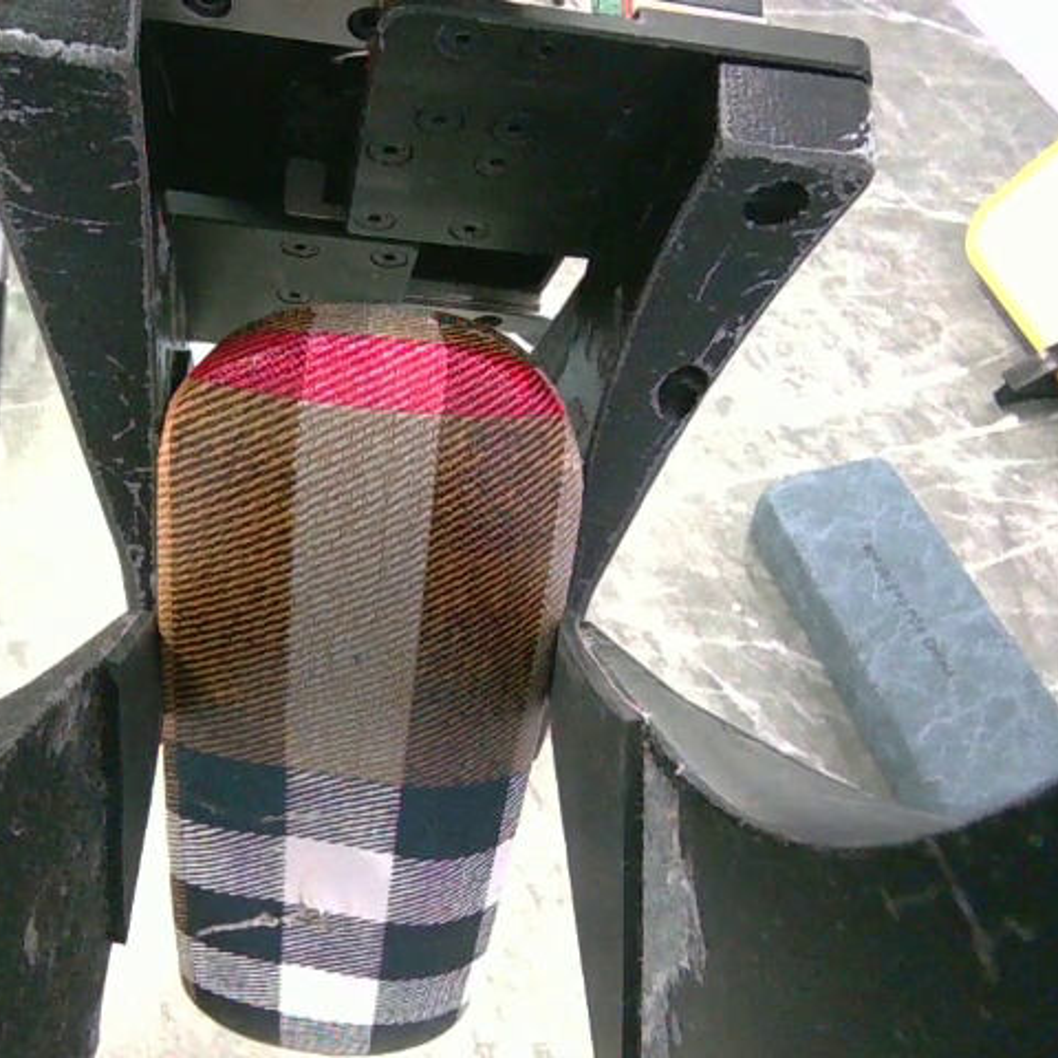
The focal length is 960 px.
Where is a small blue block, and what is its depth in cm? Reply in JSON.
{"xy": [968, 732], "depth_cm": 37.9}
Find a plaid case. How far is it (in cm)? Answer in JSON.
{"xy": [371, 472], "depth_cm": 12.6}
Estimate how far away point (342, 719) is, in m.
0.14
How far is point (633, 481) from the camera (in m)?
0.15
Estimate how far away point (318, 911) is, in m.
0.17
